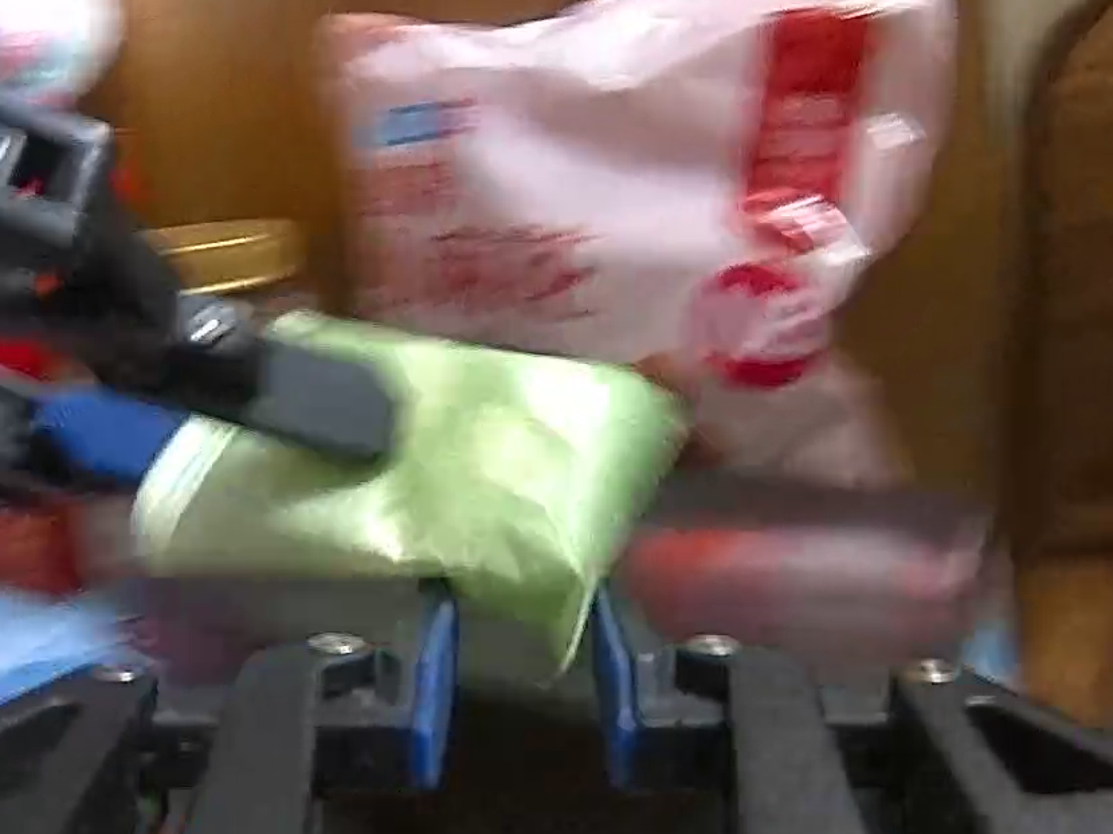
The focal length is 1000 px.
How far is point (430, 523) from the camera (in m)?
0.147
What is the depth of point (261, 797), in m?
0.067
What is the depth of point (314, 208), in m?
0.455
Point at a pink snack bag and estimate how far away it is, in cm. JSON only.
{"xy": [667, 184], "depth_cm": 33.8}
